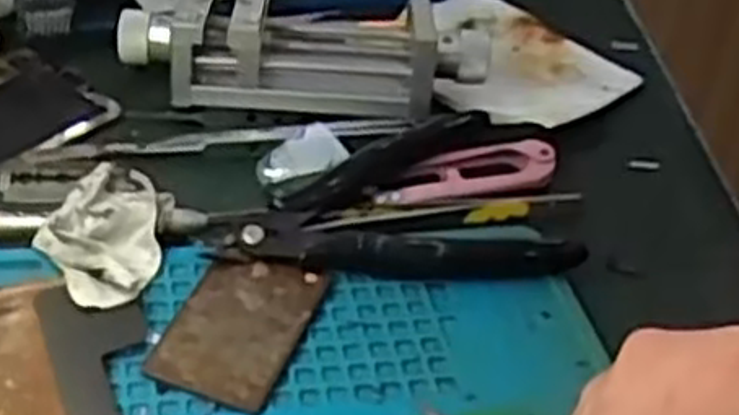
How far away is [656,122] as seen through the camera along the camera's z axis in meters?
0.444

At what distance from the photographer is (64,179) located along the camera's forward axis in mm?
379

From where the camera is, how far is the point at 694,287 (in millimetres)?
368

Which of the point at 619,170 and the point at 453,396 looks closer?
the point at 453,396

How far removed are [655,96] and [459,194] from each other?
11.3cm

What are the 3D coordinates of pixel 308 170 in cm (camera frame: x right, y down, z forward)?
(-2.2, -1.3, 39.3)

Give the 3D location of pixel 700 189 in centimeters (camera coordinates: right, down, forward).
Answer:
(12.0, -0.7, 41.8)

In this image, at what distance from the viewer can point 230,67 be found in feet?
1.333

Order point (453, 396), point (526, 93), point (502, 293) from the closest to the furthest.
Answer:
point (453, 396), point (502, 293), point (526, 93)

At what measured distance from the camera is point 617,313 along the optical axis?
1.166ft

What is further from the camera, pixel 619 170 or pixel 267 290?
pixel 619 170

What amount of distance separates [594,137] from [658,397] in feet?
0.718

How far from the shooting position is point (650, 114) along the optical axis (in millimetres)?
446

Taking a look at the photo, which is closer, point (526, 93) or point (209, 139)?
point (209, 139)

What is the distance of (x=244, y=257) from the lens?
349 millimetres

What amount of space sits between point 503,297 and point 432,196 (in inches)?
1.94

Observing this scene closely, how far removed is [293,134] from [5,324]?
0.442ft

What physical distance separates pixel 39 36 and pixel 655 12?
28.87 inches

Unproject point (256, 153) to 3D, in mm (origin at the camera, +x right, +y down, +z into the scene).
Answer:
(-41, -19, 401)

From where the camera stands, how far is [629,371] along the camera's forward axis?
0.233 m

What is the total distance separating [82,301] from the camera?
32.4 cm

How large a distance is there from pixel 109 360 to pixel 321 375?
0.061 metres

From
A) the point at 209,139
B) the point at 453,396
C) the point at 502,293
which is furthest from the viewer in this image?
the point at 209,139
